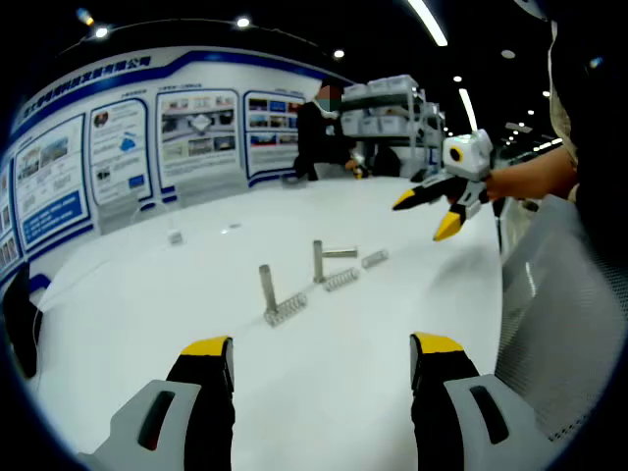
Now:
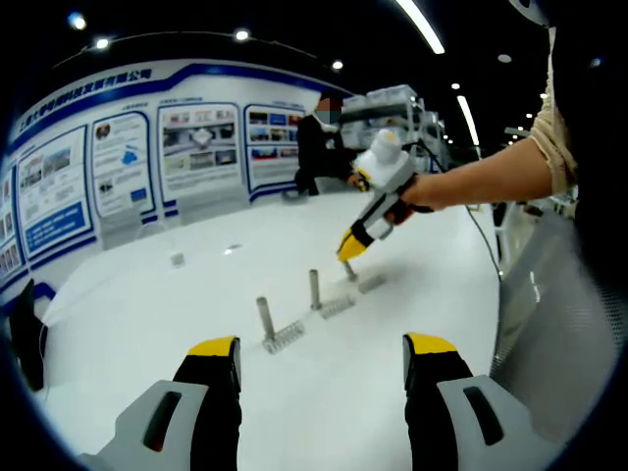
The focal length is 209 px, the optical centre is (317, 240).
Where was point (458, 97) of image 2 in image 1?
[460, 90]
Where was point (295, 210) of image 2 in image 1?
[295, 193]
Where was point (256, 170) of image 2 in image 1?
[255, 156]
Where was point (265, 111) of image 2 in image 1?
[265, 98]
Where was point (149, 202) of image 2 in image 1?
[147, 188]
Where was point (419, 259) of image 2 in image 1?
[421, 239]
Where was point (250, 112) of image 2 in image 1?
[250, 98]
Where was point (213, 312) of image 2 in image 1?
[212, 287]
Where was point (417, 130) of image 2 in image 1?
[417, 120]
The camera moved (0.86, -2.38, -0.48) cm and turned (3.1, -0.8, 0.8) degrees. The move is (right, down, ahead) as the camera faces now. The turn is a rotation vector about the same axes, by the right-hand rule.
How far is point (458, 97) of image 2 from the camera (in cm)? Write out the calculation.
In image 1: (460, 90)
Lens distortion: too large to triangulate
Depth by eye ≈ 299.4 cm
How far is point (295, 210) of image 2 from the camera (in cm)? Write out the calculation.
In image 1: (295, 193)
Lens distortion: small
Corrected for the turn = (295, 193) rotated by (-3.1, 0.8, -0.8) degrees = (298, 205)
Disparity in y = 205 − 210 = -5 px, too small to triangulate
Depth by eye ≈ 99.2 cm
